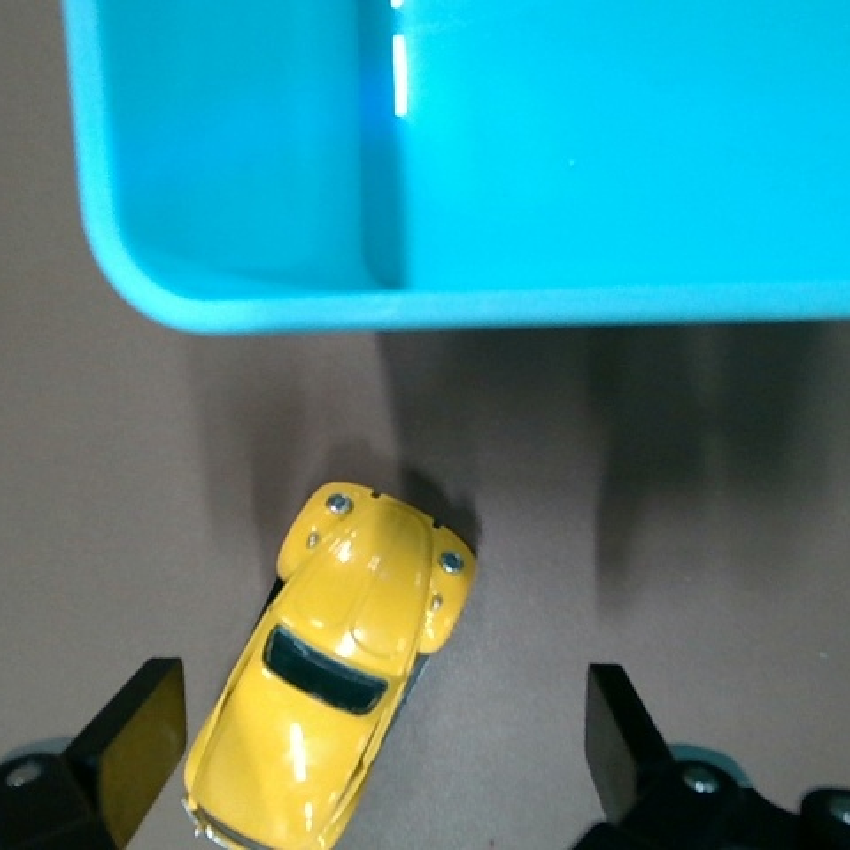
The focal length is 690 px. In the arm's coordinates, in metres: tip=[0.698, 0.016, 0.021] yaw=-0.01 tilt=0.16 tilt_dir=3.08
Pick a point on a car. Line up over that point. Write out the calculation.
Car: at (335, 687)
Spot straight below the gripper: (391, 677)
Error right in the image ≈ -0.012 m
Error up in the image ≈ -0.001 m
Image right, in the arm's axes = (cos(yaw), sin(yaw)) = (cos(-0.01), sin(-0.01)) = (1.000, -0.010)
Image up, in the arm's axes = (-sin(yaw), cos(yaw)) = (0.010, 1.000)
Move = error right × image right + error up × image up = -0.012 × (1.000, -0.010) + (-0.001) × (0.010, 1.000) = (-0.012, -0.001) m
Goal = tip + move = (0.698, 0.016) + (-0.012, -0.001) = (0.686, 0.015) m
Length of the move = √((-0.012)² + (-0.001)²) = 0.012 m
Lined up before the move (within 0.02 m)? 0.012 < 0.02, so yes
